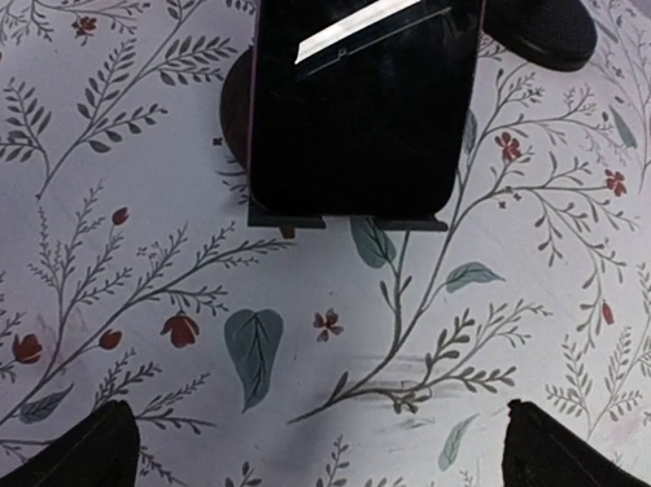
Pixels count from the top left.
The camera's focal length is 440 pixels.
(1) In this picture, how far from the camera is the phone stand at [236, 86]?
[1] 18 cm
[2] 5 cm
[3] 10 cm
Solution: 1
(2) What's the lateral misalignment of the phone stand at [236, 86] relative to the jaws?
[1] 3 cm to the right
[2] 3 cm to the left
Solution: 2
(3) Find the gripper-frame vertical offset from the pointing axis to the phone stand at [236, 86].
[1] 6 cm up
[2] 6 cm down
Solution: 1
